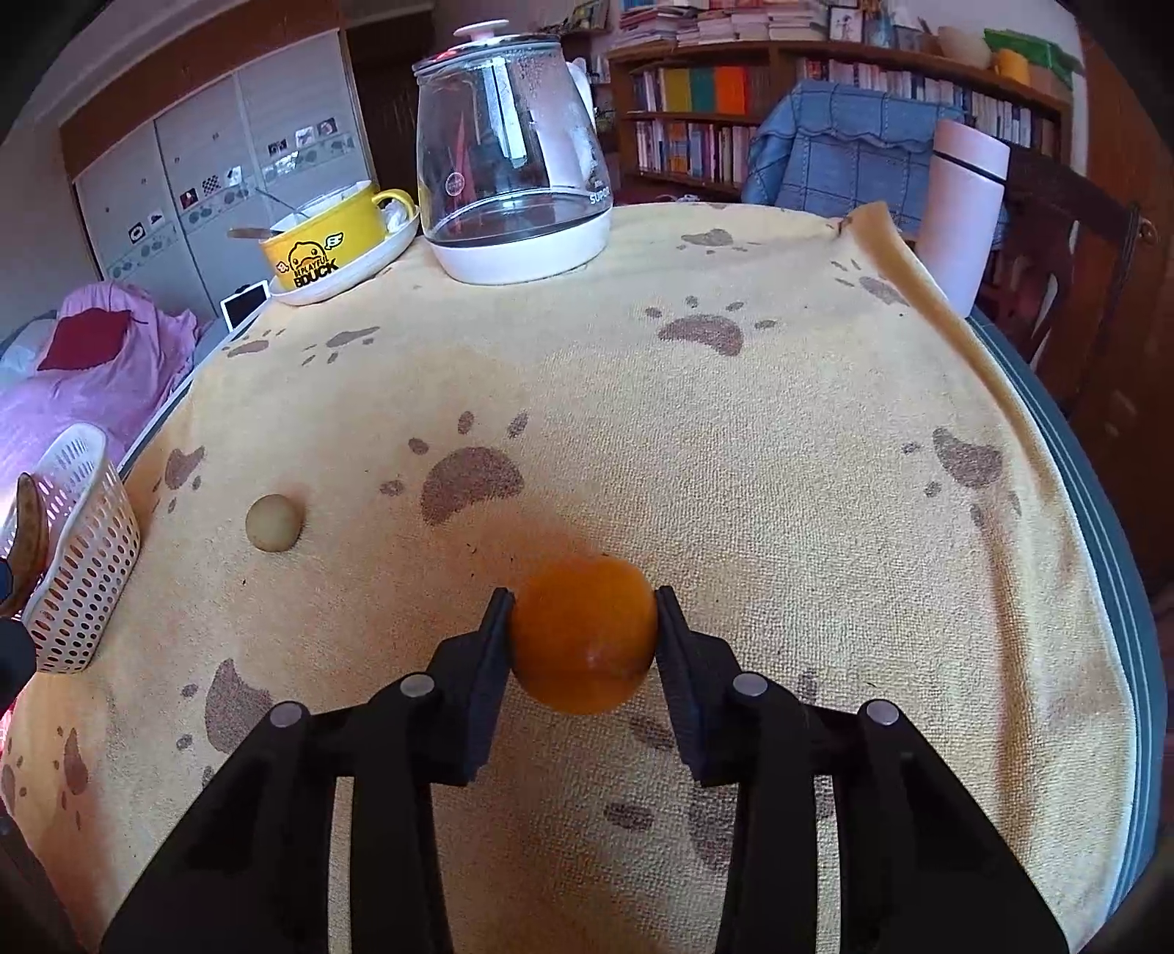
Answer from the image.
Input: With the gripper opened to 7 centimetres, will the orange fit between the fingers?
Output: Yes
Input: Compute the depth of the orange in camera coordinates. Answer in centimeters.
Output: 9.8 centimetres
